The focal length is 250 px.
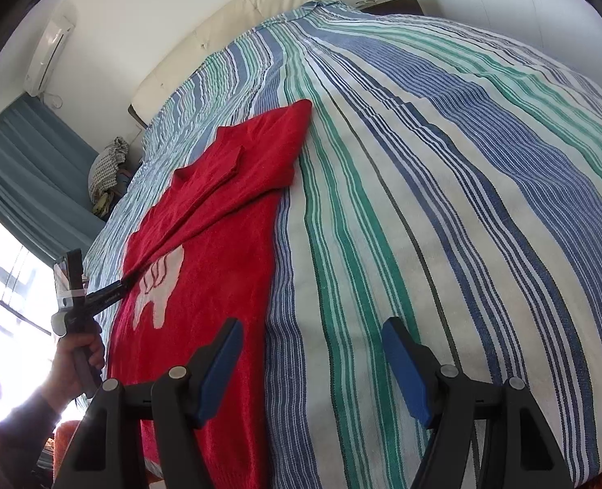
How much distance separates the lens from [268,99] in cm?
38.7

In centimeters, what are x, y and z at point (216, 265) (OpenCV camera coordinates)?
(-6.9, 1.7, 19.8)

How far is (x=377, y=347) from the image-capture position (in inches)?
4.16

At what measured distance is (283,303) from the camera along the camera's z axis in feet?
0.488

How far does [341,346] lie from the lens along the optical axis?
0.116 metres

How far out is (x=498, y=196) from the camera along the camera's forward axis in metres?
0.104

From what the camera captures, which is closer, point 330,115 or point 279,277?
point 279,277

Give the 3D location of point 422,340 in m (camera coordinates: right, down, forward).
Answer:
(0.053, 0.042, 0.095)

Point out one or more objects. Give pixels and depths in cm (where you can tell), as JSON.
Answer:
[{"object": "red sweater", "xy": [211, 237], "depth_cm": 22.9}, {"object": "blue curtain", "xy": [28, 172]}, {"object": "striped bedspread", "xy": [450, 221], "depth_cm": 11.6}, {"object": "cream headboard", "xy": [227, 30]}]

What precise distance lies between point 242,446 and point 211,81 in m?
1.572

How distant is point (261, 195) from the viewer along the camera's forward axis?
219 mm

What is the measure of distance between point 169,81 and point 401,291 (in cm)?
194.8

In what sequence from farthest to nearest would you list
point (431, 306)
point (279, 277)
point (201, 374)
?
point (279, 277), point (431, 306), point (201, 374)

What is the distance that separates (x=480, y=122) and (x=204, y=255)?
0.829ft

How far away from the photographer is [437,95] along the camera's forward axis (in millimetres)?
166

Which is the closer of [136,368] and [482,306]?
[482,306]

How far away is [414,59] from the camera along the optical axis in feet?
0.699

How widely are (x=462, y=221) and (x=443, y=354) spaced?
0.069 metres
